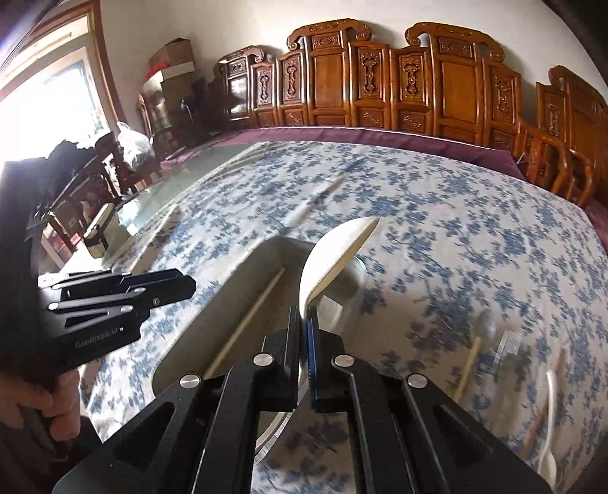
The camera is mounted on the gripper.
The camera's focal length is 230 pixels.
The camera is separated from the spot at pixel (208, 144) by 1.347 meters.
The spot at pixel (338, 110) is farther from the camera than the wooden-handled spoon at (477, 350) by 0.931 meters.
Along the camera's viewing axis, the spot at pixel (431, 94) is 0.797 meters out.
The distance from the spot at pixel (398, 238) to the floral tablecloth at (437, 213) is 0.098 meters.
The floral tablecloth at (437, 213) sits 0.325 meters from the camera.
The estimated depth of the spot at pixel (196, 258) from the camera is 0.341 meters.
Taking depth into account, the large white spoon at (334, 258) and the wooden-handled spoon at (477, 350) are 0.188 meters apart.
